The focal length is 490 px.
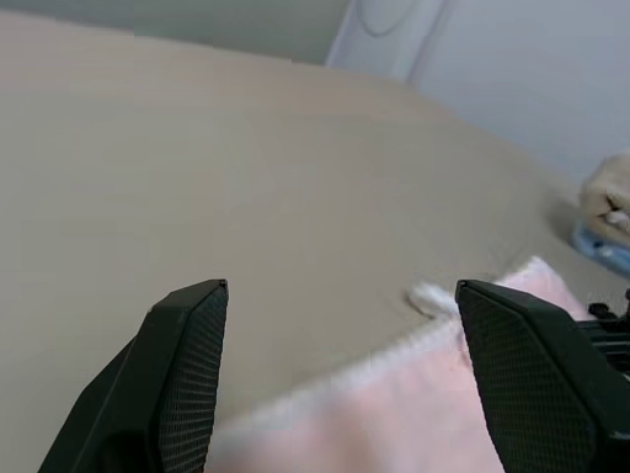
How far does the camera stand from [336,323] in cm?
25.6

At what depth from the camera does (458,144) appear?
2.456 ft

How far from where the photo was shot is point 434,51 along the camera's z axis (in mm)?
953

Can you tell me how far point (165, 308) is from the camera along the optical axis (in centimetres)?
7.8

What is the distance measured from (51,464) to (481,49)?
98.5 cm

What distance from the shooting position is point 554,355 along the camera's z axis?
0.069 metres

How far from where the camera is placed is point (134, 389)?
6.3 centimetres

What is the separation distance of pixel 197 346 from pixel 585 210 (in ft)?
1.649

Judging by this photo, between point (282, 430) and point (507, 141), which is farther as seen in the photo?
point (507, 141)

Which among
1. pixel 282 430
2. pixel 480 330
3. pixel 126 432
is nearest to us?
pixel 126 432

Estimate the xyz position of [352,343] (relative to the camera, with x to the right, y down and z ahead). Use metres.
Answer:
(0.019, 0.055, 0.247)

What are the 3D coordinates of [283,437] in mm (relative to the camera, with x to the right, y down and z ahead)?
(-12, 77, 180)

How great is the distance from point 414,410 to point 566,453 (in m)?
0.162

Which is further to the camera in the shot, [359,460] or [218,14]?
[218,14]

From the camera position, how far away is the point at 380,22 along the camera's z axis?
104.5 cm

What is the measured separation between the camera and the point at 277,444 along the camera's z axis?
176 millimetres

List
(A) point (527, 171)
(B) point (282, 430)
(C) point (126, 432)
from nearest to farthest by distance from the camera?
1. (C) point (126, 432)
2. (B) point (282, 430)
3. (A) point (527, 171)

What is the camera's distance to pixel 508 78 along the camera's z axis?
885 millimetres

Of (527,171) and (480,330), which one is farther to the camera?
(527,171)

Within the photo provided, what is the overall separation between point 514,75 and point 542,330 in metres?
0.916

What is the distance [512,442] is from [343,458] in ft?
0.384

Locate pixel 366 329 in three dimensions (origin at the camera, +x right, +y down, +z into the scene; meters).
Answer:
(0.027, 0.050, 0.260)
